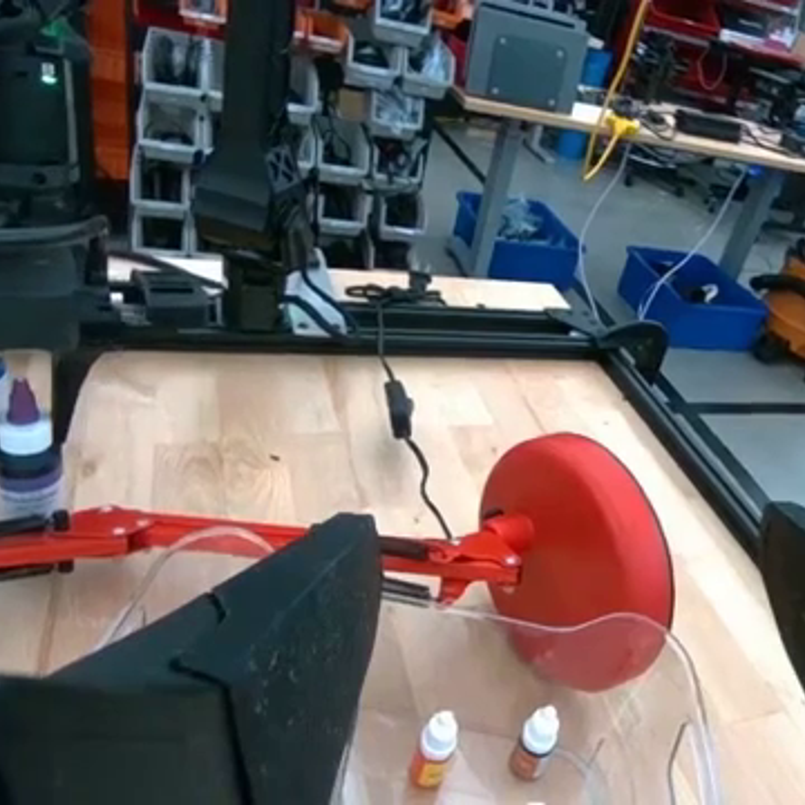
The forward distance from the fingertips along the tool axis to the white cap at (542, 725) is 202 mm.
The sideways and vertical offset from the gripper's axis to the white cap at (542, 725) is 10 mm to the right and 238 mm down.
